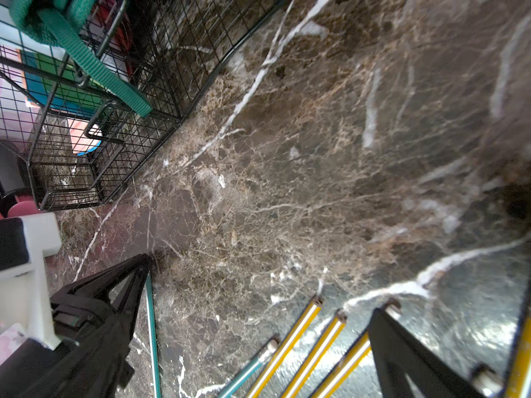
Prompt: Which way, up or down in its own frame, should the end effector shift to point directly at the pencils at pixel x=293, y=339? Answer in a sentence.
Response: It's down.

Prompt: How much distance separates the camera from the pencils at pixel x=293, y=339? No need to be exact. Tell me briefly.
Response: Around 17 centimetres.

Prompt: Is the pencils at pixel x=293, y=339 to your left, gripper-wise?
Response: No.

